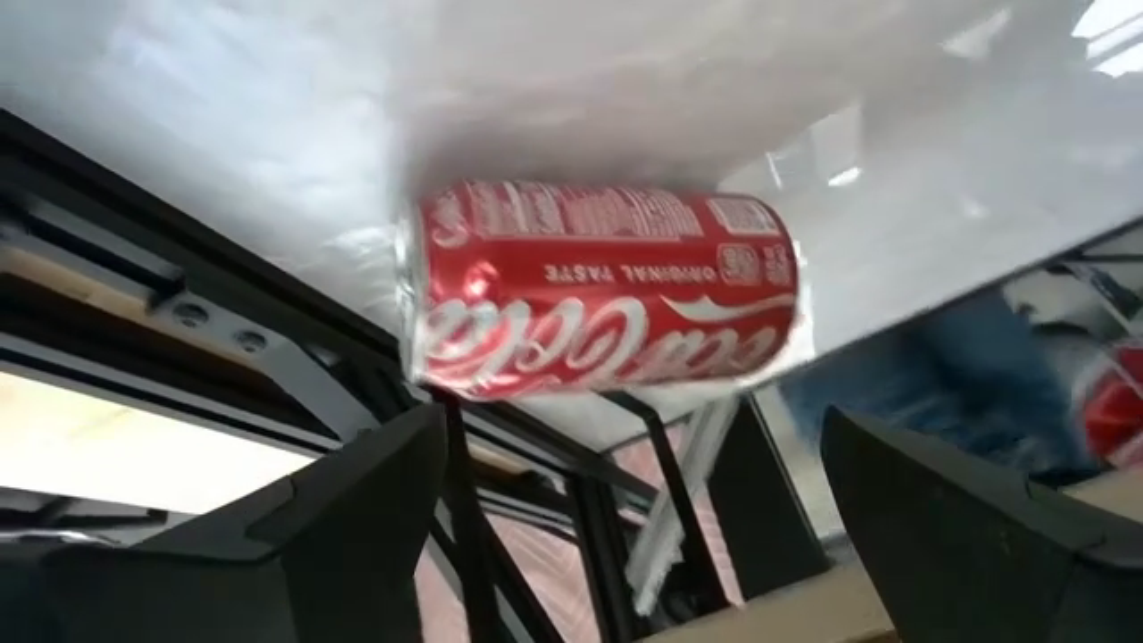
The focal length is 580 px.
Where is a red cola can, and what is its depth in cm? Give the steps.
Pixel: (608, 313)
Endpoints: (601, 188), (601, 388)
Size in the image = 388 − 188 = 200 px
Real size ≈ 6.1 cm
Depth = focal length × real size / size in the image = 580 × 6.1 / 200 = 17.7 cm
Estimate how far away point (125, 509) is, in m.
0.324
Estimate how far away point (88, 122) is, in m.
0.141
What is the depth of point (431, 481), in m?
0.098
